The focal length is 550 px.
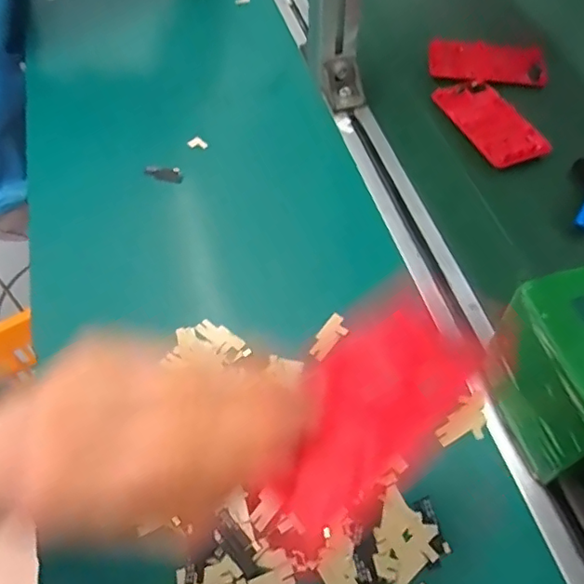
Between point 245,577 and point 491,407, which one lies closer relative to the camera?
point 245,577

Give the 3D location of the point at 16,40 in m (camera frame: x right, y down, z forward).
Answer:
(-0.324, -0.295, 0.644)

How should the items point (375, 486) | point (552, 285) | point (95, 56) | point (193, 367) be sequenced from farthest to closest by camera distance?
1. point (95, 56)
2. point (375, 486)
3. point (552, 285)
4. point (193, 367)

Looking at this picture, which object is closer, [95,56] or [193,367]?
[193,367]

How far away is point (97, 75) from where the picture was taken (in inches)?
24.53

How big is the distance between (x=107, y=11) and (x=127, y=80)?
0.129m

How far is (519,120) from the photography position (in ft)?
1.725

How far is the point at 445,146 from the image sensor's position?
0.547m

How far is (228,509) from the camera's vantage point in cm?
34.7

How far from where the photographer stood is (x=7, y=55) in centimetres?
64.8

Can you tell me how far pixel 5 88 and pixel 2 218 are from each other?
0.204 metres

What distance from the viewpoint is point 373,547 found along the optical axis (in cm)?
33.4

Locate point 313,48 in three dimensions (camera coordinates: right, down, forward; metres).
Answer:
(0.022, -0.241, 0.543)

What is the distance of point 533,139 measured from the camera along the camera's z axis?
51.8 cm

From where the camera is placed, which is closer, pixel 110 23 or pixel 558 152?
pixel 558 152

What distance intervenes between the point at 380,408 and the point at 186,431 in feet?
0.769

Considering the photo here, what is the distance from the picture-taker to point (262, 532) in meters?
0.340

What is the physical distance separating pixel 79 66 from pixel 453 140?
0.427 meters

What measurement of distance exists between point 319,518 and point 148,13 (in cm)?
62.2

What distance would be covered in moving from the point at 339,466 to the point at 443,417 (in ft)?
0.266

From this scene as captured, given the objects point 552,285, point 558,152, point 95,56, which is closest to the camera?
point 552,285

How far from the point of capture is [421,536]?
13.31 inches

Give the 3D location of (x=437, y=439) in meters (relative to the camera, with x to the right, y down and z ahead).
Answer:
(0.099, 0.100, 0.372)
